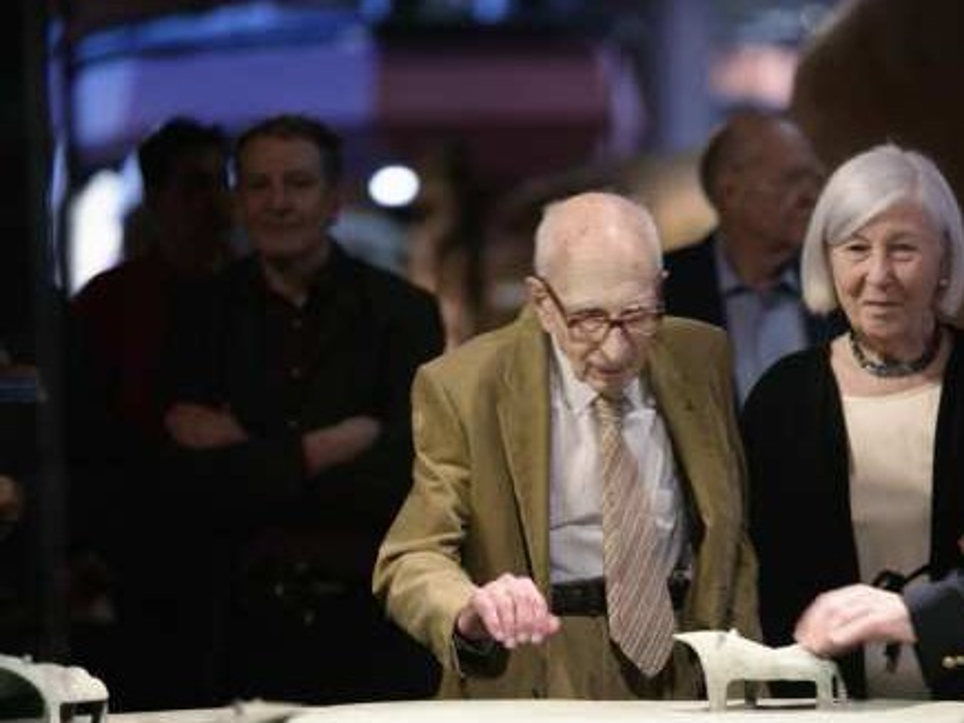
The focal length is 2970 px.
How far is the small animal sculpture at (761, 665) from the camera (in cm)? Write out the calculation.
Edges: (675, 636), (846, 698)
Actual size ~ 24.4 cm
Apparent size = sqrt((846 - 675)**2 + (698 - 636)**2) = 182 px
Depth = focal length * actual size / apparent size = 2970 * 24.4 / 182 = 398.2 cm
